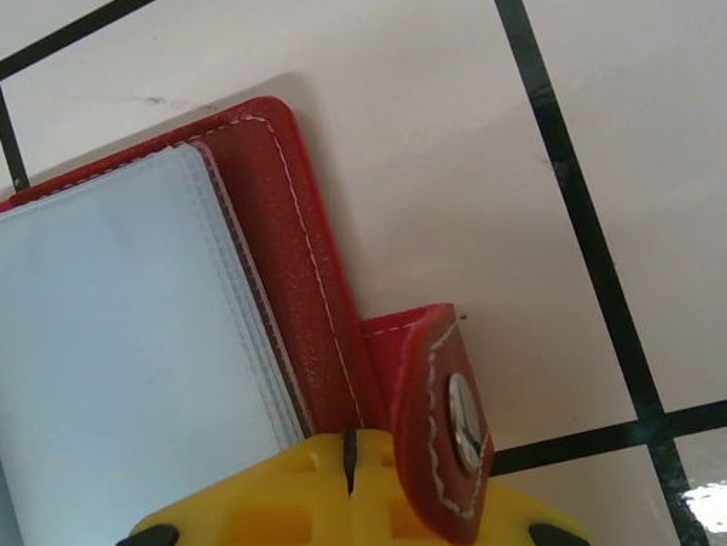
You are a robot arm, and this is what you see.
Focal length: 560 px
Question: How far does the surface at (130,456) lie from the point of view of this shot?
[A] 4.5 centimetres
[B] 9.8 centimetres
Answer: [B]

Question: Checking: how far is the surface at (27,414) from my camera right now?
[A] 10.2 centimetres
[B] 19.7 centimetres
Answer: [A]

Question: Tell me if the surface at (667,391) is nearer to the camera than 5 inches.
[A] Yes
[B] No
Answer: [A]

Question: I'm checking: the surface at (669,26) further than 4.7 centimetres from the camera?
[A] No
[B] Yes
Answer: [B]

